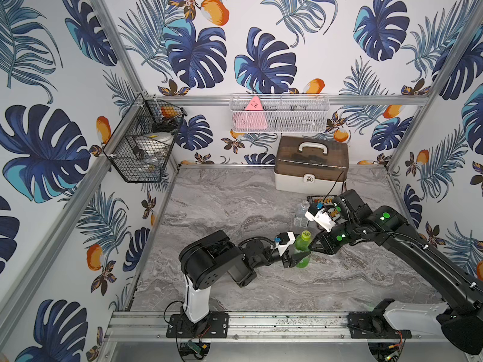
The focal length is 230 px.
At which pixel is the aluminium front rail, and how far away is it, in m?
(289, 325), 0.772 m
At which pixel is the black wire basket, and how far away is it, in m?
(139, 149), 0.841 m
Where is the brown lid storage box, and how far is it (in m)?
(302, 165), 0.968 m
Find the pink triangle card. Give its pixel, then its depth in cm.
(253, 117), 92.0 cm
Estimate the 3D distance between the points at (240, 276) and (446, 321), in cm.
49.8
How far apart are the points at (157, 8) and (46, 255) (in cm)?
77.4
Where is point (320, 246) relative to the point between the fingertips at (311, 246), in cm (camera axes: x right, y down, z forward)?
2.8, -0.3, -1.1
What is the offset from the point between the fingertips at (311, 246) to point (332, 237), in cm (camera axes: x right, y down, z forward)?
4.4, -4.8, -8.9
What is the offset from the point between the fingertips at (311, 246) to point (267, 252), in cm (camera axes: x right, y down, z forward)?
-13.8, 3.0, 5.0
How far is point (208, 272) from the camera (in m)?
0.486
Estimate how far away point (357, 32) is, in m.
0.774
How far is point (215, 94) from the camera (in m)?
0.923
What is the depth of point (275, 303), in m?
0.810
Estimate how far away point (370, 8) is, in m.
0.725
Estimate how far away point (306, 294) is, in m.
0.827
